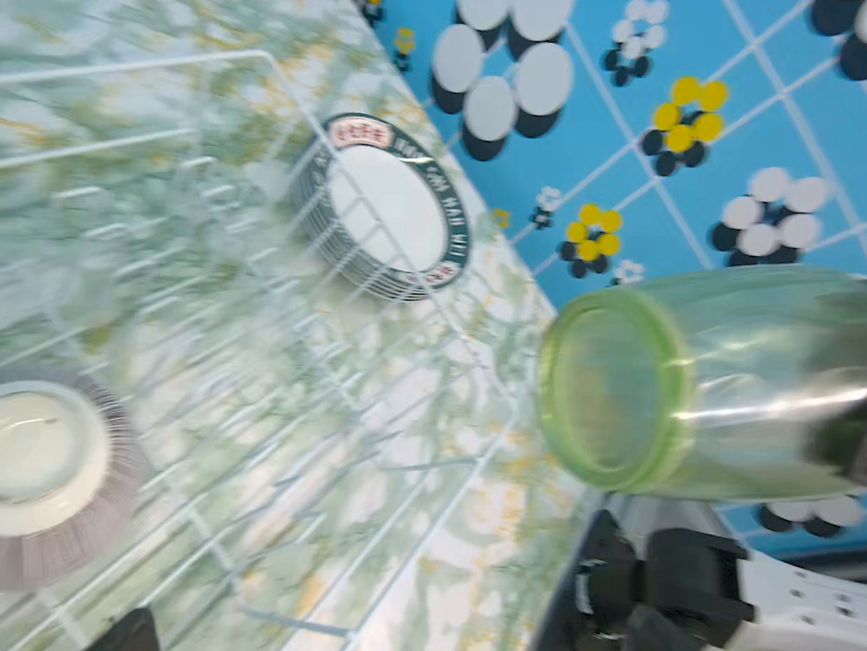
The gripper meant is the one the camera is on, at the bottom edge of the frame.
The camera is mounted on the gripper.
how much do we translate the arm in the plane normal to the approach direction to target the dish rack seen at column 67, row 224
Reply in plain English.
Getting the TCP in line with the dish rack takes 0.229 m left and 0.013 m up.

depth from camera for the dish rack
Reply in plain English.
The camera is separated from the dish rack by 0.346 m.

